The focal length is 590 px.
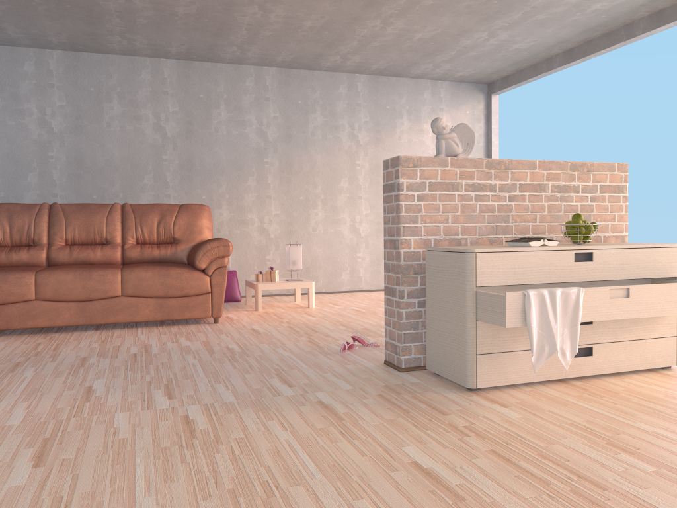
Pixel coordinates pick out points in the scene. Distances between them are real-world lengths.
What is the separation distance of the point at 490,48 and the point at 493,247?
372 cm

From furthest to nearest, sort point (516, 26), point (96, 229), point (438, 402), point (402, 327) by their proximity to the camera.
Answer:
1. point (516, 26)
2. point (96, 229)
3. point (402, 327)
4. point (438, 402)

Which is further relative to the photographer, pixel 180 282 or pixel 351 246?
pixel 351 246

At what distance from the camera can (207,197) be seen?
20.1ft

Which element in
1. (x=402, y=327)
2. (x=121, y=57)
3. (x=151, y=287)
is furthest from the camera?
(x=121, y=57)

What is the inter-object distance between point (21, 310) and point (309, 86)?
3.78 meters

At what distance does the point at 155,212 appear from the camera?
504 centimetres

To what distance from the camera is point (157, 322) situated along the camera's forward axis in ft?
15.1

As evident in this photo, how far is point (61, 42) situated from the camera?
5412 mm

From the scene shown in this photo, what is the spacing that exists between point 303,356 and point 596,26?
403 centimetres

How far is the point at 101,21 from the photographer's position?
16.0 feet

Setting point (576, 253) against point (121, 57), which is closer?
point (576, 253)

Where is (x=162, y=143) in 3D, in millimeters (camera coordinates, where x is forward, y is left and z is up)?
(5965, 1792, 1120)

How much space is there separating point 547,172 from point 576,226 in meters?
0.40

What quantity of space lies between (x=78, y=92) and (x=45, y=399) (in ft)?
13.5

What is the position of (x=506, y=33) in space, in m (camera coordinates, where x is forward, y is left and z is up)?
(5.32, -1.53, 2.00)

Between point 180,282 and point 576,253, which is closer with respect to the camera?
point 576,253

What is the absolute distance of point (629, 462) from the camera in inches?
68.1

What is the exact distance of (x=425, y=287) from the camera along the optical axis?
2907 millimetres

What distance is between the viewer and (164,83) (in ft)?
19.5

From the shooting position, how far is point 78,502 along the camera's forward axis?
1.52m

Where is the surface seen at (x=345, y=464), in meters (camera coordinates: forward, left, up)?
(1.74, -0.02, -0.63)

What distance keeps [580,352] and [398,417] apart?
3.44ft
